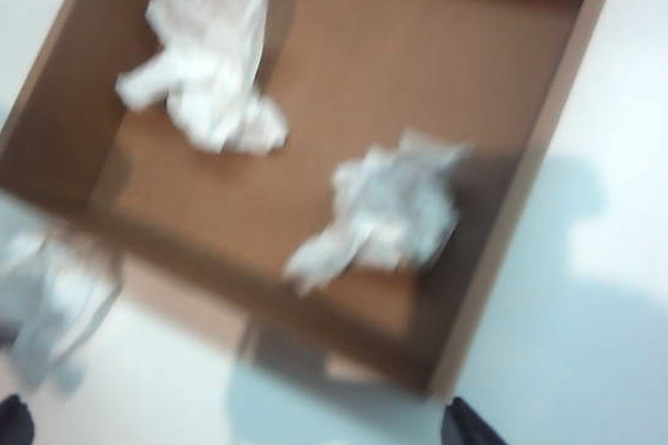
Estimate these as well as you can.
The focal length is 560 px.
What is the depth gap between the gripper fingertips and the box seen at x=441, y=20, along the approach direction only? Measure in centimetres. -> 19.2
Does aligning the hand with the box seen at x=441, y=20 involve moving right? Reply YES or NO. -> YES.
